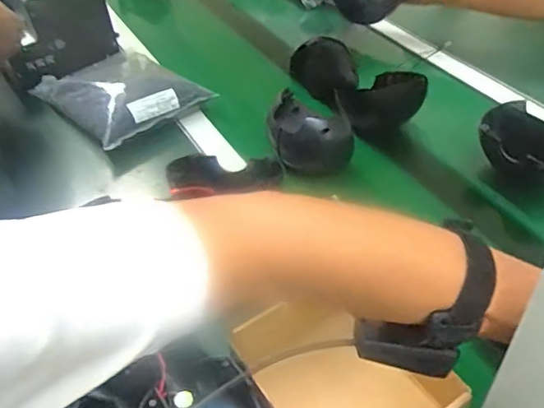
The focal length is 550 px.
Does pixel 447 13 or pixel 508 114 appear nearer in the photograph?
pixel 508 114

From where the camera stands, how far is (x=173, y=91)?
82.0 centimetres

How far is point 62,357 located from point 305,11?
109.6 centimetres

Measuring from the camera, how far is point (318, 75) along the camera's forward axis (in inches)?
37.81

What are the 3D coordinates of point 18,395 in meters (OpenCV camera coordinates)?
(-0.123, 0.093, 0.265)

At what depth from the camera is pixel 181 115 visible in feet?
2.75

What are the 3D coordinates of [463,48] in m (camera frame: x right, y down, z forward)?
(0.375, -0.305, 1.067)

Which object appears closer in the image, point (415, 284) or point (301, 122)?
point (415, 284)

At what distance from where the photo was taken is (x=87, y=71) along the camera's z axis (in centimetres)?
91.3

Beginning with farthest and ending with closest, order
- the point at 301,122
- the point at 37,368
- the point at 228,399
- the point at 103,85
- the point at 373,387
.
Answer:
the point at 103,85, the point at 301,122, the point at 373,387, the point at 228,399, the point at 37,368

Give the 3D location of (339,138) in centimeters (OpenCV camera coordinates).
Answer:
(8.7, -8.3, 69.7)

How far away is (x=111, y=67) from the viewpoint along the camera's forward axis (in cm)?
89.0

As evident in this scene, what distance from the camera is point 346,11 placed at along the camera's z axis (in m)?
1.00

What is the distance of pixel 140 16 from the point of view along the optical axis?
4.657 feet

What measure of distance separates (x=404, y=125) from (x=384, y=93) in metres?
0.06

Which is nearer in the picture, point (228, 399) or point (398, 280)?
point (398, 280)

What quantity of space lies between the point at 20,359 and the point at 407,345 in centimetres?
24.4

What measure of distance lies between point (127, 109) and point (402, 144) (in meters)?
0.41

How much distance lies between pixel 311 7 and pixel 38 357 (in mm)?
1073

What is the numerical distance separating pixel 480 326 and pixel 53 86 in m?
0.79

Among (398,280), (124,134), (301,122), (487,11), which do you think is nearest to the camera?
(398,280)

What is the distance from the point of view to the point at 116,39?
1033mm

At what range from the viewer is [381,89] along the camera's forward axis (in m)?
0.78
